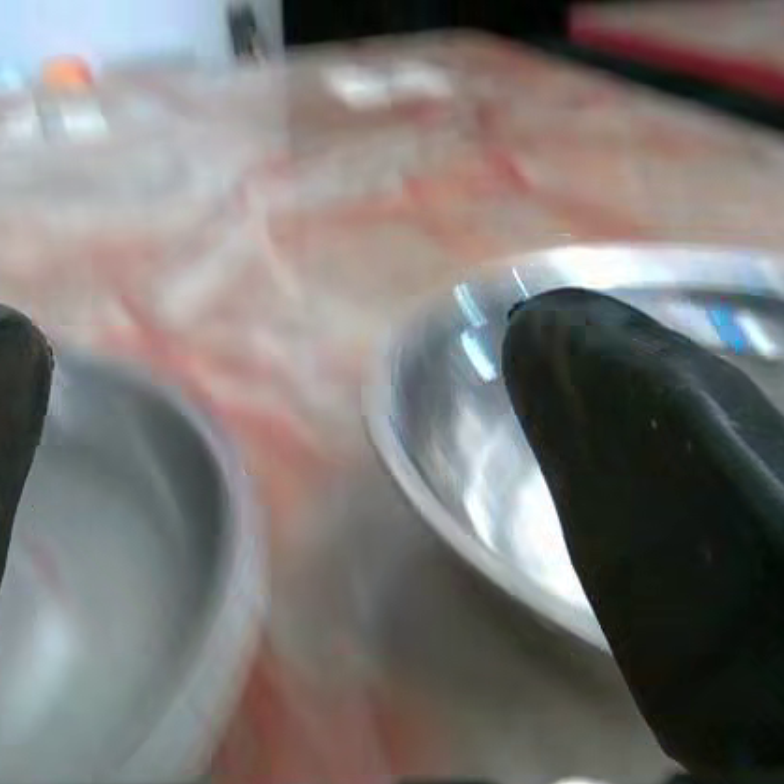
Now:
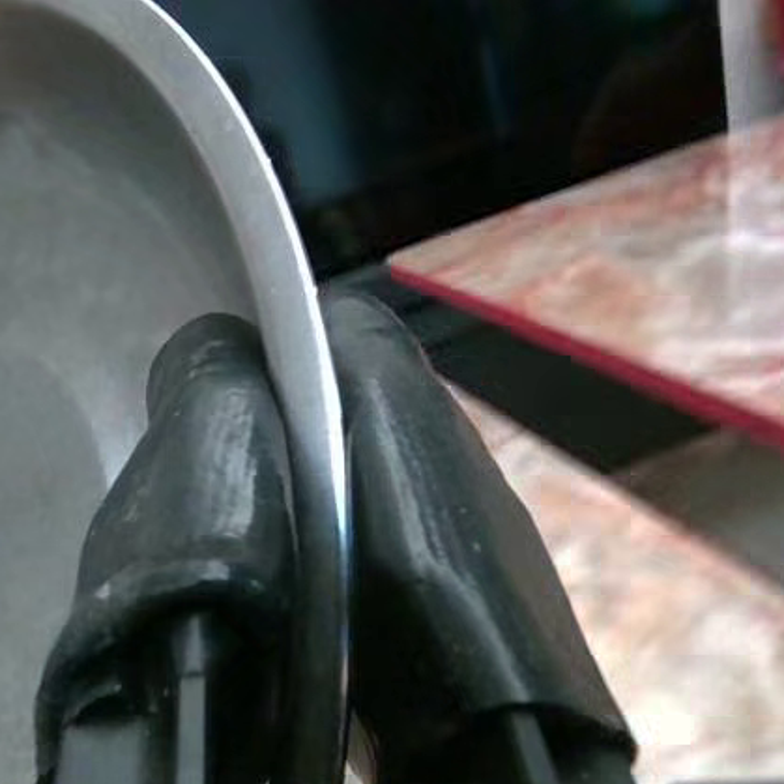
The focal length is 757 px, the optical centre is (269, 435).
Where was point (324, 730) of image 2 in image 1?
moved
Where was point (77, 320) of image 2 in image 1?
out of view
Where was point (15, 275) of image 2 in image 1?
out of view
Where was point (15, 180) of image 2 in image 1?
out of view
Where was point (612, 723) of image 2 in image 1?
on the gripper
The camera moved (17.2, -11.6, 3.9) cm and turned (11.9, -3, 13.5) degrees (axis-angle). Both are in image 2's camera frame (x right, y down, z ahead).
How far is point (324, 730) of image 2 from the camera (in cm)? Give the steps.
Match in image 1: it moved, so can't triangulate
Depth by eye ≈ 6.5 cm
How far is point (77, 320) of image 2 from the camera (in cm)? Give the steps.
Match in image 1: out of view, so can't triangulate
Depth by eye ≈ 12.9 cm
